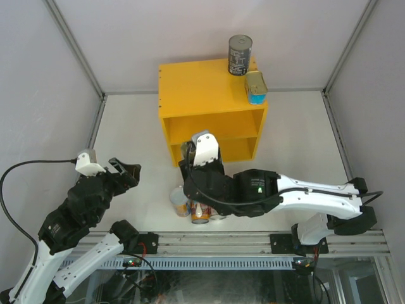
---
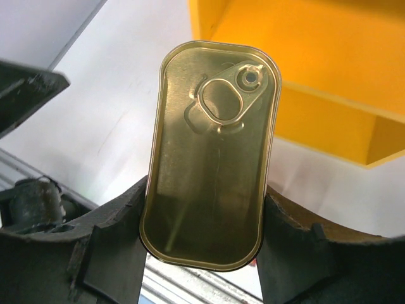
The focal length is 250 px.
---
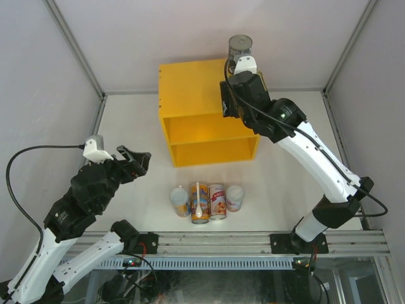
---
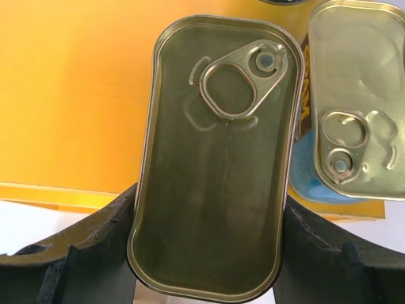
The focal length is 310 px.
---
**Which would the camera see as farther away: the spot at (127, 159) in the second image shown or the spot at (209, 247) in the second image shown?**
the spot at (127, 159) in the second image shown

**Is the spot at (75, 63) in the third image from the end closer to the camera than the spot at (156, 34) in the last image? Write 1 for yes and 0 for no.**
0

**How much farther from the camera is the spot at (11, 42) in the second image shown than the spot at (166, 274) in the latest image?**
43.8 cm

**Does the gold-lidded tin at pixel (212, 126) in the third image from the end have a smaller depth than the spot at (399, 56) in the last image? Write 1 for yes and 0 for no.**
1

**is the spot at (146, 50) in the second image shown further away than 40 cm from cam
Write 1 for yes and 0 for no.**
1

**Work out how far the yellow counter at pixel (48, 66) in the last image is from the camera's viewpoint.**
~19.9 cm

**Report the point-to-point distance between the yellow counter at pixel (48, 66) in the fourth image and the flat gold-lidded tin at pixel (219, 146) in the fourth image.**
~14.6 cm

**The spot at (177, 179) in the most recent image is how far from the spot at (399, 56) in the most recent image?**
~12.8 cm

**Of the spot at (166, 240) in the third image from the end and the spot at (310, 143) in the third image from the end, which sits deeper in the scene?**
the spot at (310, 143) in the third image from the end

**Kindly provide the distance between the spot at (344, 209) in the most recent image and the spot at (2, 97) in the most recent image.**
~21.8 cm

